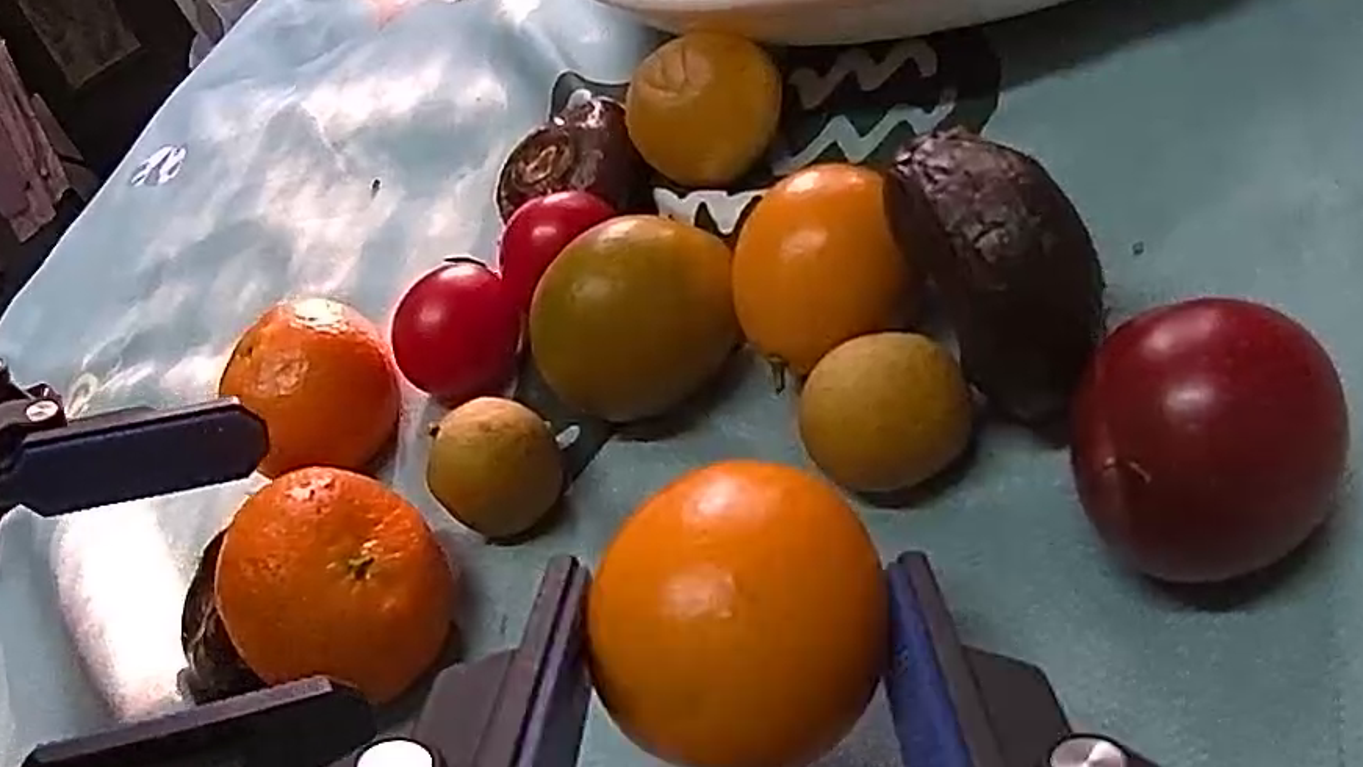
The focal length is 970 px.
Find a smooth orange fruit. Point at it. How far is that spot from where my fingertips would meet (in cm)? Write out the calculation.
Where the fingertips would meet: pixel (753, 605), depth ≈ 12.9 cm
Smooth orange fruit: pixel (736, 614), depth ≈ 10.2 cm
Ahead = object depth − fingertip depth = 10.2 − 12.9 = -2.7 cm
Right of the fingertips ≈ -0.2 cm
Down from the fingertips ≈ -0.6 cm
Distance = √(ahead² + right² + down²) = √((-2.7)² + (-0.2)² + (-0.6)²) = 2.8 cm
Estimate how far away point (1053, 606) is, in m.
0.13
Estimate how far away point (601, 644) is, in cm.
11.0
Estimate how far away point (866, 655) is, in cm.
10.6
